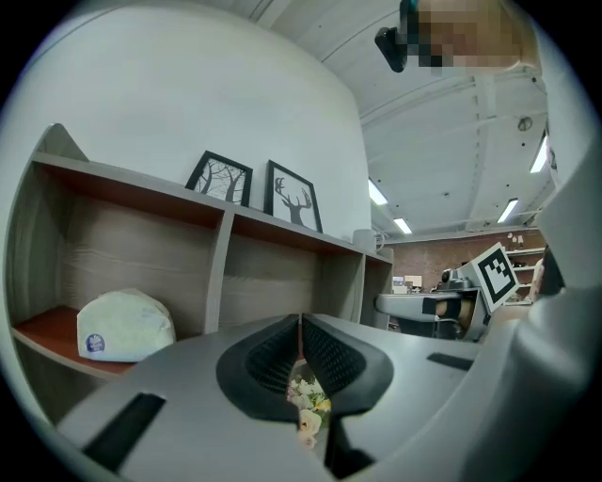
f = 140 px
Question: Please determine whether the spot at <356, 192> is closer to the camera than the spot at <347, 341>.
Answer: nope

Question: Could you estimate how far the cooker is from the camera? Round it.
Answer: can't see any cooker

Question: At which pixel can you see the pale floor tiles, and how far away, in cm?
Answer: not visible

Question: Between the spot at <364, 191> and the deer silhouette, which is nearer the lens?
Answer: the deer silhouette

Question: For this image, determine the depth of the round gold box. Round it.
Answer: round gold box not visible

